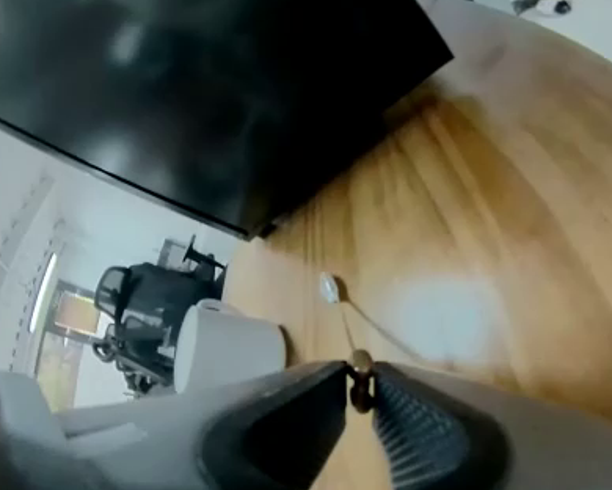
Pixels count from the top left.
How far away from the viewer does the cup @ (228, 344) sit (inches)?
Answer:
about 7.6 inches
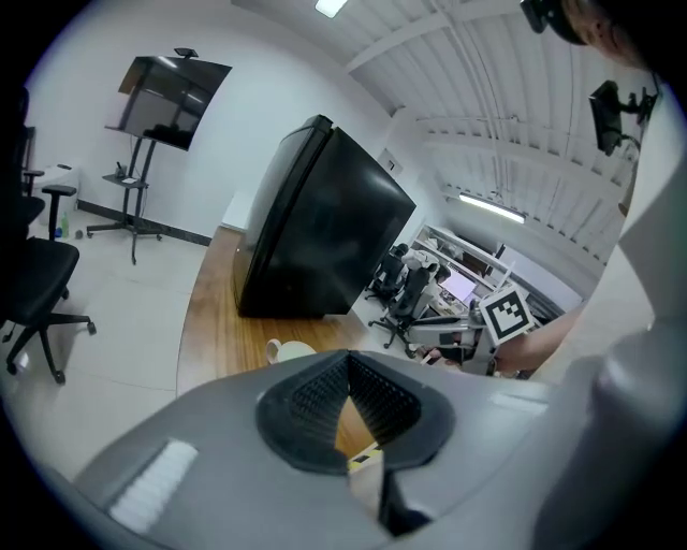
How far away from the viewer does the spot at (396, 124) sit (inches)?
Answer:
about 66.6 inches
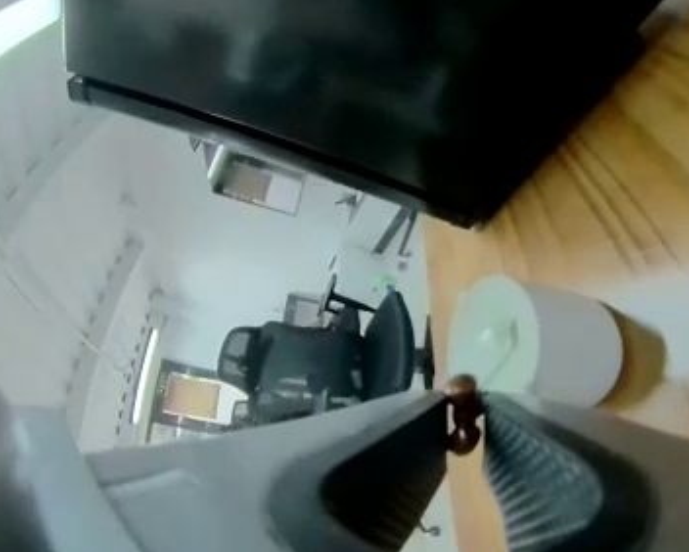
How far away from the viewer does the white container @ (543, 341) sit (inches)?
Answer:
about 4.6 inches
